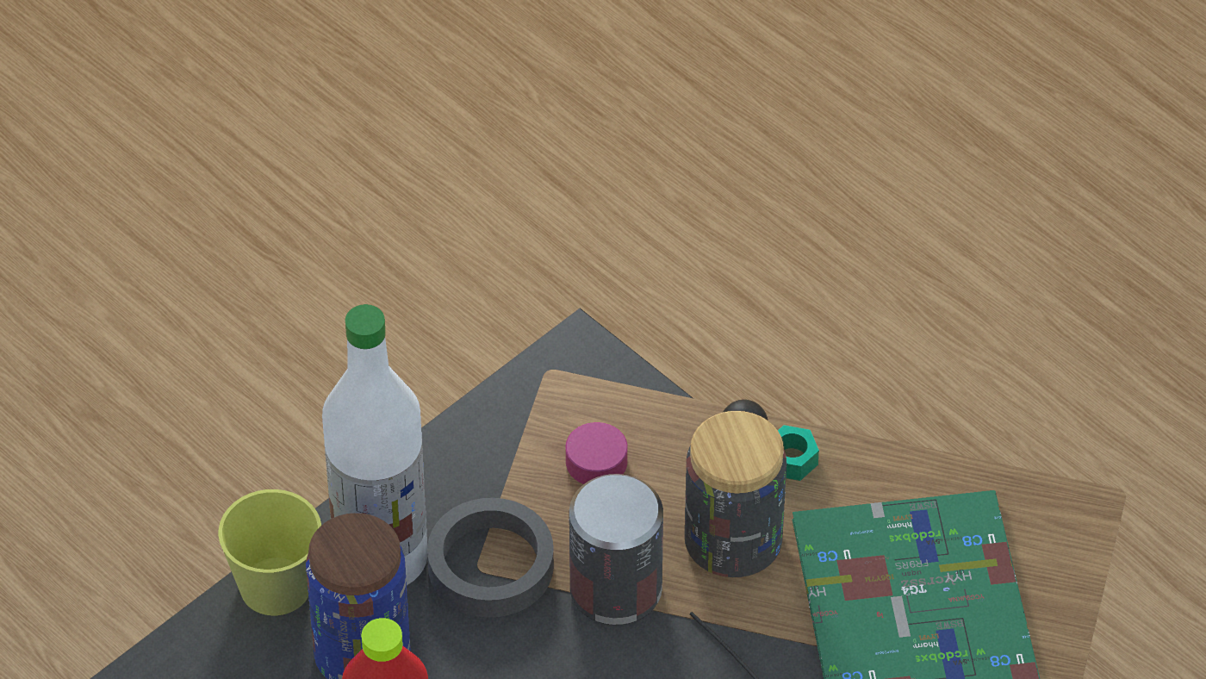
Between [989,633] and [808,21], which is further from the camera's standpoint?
[808,21]

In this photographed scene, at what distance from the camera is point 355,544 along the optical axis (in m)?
3.329

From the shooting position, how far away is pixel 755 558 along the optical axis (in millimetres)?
3463

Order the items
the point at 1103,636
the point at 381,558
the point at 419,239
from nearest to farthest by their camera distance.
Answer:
the point at 381,558
the point at 1103,636
the point at 419,239

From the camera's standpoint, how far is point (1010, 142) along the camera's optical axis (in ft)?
16.019

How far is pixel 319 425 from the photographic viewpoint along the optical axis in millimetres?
4631

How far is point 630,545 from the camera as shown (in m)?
3.371

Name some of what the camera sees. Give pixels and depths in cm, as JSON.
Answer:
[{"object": "jar", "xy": [353, 587], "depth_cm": 330.6}]

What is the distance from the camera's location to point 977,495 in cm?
352.2

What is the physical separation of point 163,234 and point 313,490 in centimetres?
39.7

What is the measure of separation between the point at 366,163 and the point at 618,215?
29.4cm

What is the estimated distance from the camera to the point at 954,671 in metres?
3.414

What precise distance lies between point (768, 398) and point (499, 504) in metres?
1.185

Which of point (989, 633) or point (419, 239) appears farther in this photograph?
point (419, 239)

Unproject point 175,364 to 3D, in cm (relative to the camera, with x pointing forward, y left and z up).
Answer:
(468.2, 46.3, -2.7)

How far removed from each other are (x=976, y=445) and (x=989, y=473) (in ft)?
3.501

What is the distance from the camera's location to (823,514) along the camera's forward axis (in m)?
3.510

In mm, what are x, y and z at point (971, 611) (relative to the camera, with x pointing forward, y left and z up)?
(3450, -293, -217)
